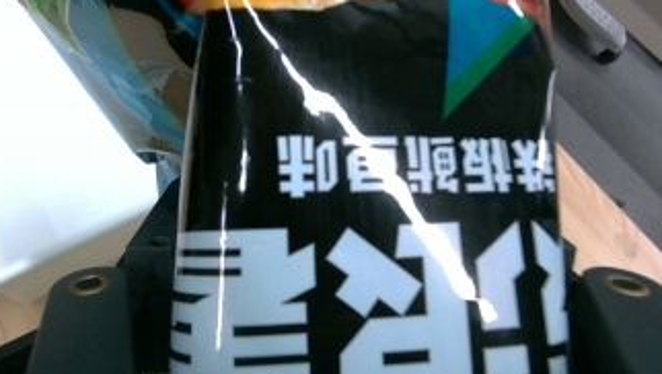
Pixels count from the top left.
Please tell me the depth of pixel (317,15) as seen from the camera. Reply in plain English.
The depth of pixel (317,15) is 6.4 cm.
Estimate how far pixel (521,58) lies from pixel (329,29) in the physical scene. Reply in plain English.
The actual distance between pixel (329,29) and pixel (521,58) is close to 2.9 cm.
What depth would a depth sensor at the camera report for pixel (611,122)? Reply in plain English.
Measured from the camera, pixel (611,122) is 155.4 cm away.
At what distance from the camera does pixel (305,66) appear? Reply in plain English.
The camera depth at pixel (305,66) is 6.3 cm.
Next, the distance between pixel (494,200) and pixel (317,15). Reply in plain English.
Pixel (494,200) and pixel (317,15) sit about 3.7 cm from each other.
